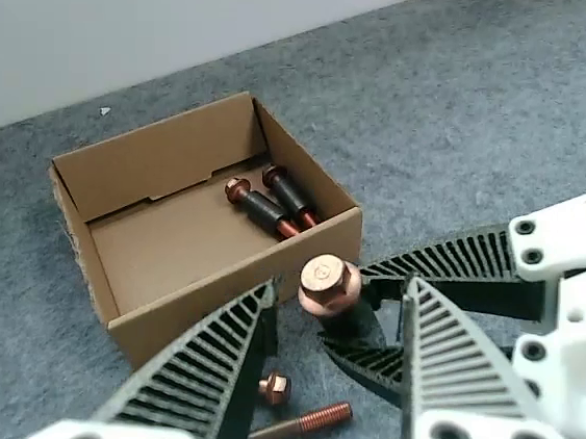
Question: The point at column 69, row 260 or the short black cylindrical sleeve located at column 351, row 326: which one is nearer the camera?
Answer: The short black cylindrical sleeve located at column 351, row 326.

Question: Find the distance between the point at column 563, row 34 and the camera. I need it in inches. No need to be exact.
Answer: 19 inches.

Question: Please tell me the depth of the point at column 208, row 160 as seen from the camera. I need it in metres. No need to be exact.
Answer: 0.37 metres.

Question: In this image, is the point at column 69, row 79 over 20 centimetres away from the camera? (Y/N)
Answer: Y.

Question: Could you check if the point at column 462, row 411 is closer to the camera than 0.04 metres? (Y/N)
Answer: N.

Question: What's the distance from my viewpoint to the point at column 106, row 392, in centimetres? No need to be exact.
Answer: 26 centimetres.

